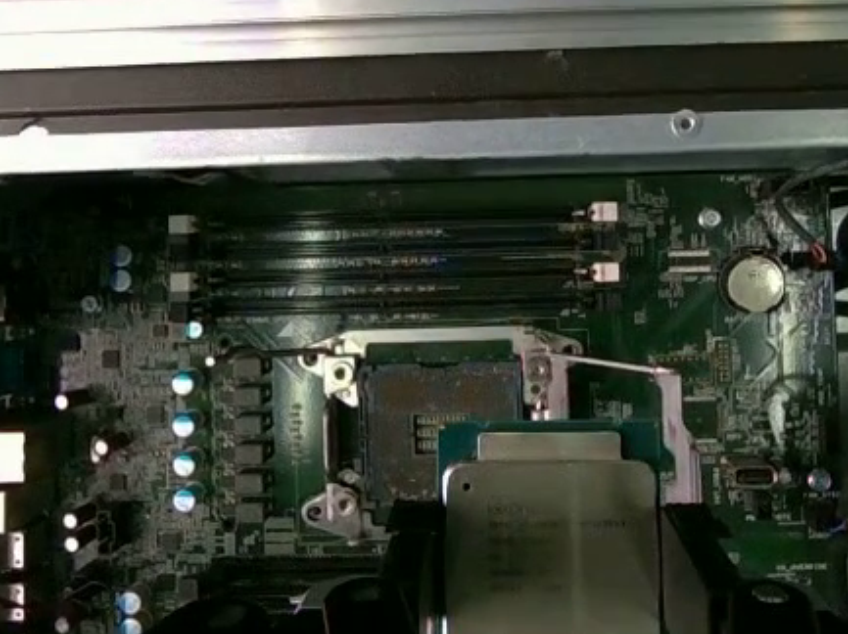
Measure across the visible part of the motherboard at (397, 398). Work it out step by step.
Actual size ≈ 28.4 cm
Endpoints: (22, 429), (835, 362)
Size in pixels = √((835 - 22)² + (429 - 362)²) = 816 px
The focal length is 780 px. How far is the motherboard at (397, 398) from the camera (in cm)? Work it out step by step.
Distance from the camera = focal length × actual size / size in pixels = 780 × 28.4 / 816 = 27.1 cm
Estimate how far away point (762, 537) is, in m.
0.28
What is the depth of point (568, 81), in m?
0.13
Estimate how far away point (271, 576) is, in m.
0.28
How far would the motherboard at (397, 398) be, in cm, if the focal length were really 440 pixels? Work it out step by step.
Distance from the camera = focal length × actual size / size in pixels = 440 × 28.4 / 816 = 15.3 cm
